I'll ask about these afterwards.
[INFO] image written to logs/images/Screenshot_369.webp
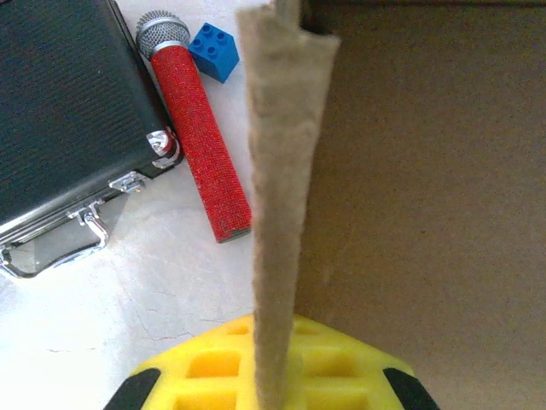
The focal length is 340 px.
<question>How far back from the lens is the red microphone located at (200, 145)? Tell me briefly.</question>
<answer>Approximately 295 millimetres.</answer>
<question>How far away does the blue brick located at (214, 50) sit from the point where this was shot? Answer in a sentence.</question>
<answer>It's 304 millimetres away.</answer>
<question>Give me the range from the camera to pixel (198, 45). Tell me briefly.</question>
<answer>Somewhere near 304 millimetres.</answer>
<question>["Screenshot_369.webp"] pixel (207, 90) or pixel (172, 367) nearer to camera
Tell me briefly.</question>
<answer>Pixel (172, 367), it seems.</answer>
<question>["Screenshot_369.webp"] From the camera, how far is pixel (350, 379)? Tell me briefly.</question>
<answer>Roughly 61 millimetres from the viewpoint.</answer>
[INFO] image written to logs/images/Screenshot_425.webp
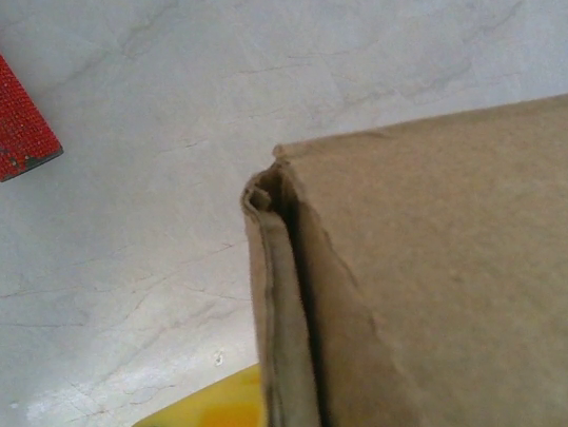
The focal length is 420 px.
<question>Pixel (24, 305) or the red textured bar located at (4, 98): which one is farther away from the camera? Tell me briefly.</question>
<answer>Pixel (24, 305), I'd say.</answer>
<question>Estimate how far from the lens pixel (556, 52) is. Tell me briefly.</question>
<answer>458 millimetres from the camera.</answer>
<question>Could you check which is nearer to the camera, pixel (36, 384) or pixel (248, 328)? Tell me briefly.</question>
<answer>Looks like pixel (36, 384).</answer>
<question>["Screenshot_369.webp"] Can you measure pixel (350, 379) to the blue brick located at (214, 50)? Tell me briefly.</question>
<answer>305 millimetres or so.</answer>
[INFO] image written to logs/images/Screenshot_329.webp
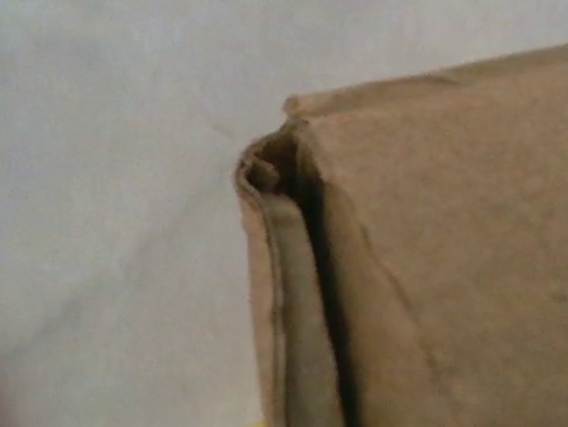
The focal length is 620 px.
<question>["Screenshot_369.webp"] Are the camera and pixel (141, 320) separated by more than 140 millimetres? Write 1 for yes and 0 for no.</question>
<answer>1</answer>
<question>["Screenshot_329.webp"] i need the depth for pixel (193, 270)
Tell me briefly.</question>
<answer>238 millimetres from the camera.</answer>
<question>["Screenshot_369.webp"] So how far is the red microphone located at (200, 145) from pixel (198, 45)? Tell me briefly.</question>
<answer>Approximately 93 millimetres.</answer>
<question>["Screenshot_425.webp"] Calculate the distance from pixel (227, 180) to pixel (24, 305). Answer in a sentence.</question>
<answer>I'd say 156 millimetres.</answer>
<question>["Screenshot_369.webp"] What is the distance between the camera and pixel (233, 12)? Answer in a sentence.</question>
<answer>I'd estimate 354 millimetres.</answer>
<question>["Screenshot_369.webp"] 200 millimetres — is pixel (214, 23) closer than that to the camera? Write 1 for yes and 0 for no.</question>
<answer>0</answer>
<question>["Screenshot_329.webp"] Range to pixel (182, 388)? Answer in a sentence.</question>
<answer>It's roughly 232 millimetres from the lens.</answer>
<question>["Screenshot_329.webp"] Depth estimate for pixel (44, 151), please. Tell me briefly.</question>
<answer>Roughly 236 millimetres.</answer>
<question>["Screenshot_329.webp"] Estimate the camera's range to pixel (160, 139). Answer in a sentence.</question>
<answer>It's roughly 243 millimetres from the lens.</answer>
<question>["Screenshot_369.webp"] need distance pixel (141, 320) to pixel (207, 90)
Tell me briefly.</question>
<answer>236 millimetres</answer>
